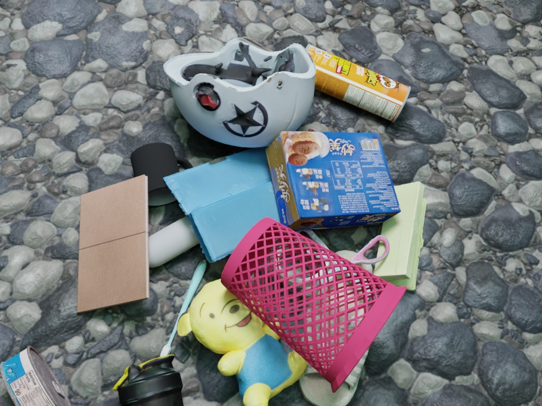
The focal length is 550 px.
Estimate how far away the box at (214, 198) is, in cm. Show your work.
Edges: (167, 185), (265, 152)
True size across the view ≈ 17.7 cm
Apparent size = √((265 - 167)² + (185 - 152)²) = 103 px
Distance from the camera = focal length × true size / apparent size = 550 × 17.7 / 103 = 94.5 cm
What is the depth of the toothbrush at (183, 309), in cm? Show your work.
Edges: (205, 259), (163, 356)
True size across the view ≈ 17.6 cm
Apparent size = √((205 - 163)² + (356 - 259)²) = 106 px
Distance from the camera = focal length × true size / apparent size = 550 × 17.6 / 106 = 91.3 cm
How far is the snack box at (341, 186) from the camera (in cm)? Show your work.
Edges: (271, 181), (392, 181)
True size across the view ≈ 20.9 cm
Apparent size = 392 - 271 = 121 px
Distance from the camera = focal length × true size / apparent size = 550 × 20.9 / 121 = 95.0 cm
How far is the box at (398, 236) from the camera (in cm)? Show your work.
Edges: (412, 182), (394, 284)
True size across the view ≈ 18.6 cm
Apparent size = √((412 - 394)² + (284 - 182)²) = 104 px
Distance from the camera = focal length × true size / apparent size = 550 × 18.6 / 104 = 98.4 cm
